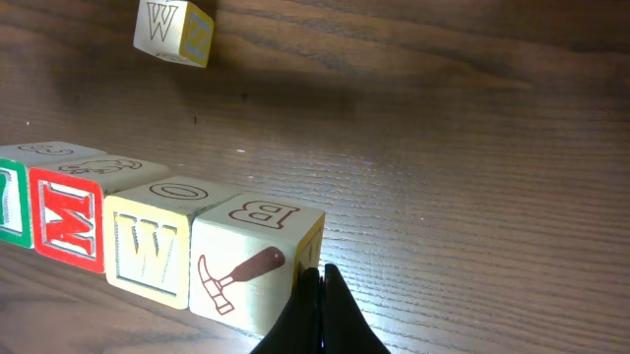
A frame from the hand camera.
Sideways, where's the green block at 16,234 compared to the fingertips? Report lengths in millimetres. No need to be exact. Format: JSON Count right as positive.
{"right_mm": -106}
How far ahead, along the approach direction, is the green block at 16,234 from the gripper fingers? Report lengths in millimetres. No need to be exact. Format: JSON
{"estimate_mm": 22}
